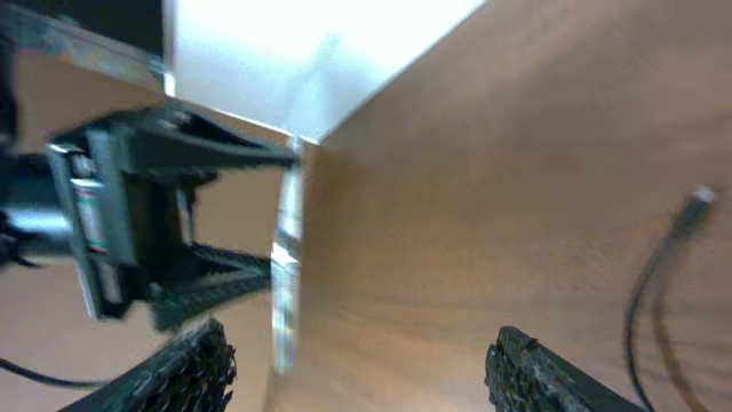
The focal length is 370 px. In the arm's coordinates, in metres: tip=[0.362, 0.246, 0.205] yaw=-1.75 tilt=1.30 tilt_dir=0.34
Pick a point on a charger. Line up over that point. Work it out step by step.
Charger: at (700, 203)
Where the gripper would land: right of the picture
Gap right in the picture ≈ 0.022 m (measured parallel to the ground, though from here the point appears left of the landing spot)
Gap up in the picture ≈ 0.097 m
Picture right, in the arm's axes = (cos(yaw), sin(yaw)) = (cos(-1.75), sin(-1.75)) = (-0.178, -0.984)
Picture up, in the arm's axes = (-sin(yaw), cos(yaw)) = (0.984, -0.178)
Move = gap right × picture right + gap up × picture up = 0.022 × (-0.178, -0.984) + 0.097 × (0.984, -0.178) = (0.092, -0.039) m
Goal = tip + move = (0.362, 0.246) + (0.092, -0.039) = (0.454, 0.207) m
Distance to move = √(0.092² + (-0.039)²) = 0.100 m
Lined up before the move (within 0.02 m)? 0.100 ≥ 0.02, so no
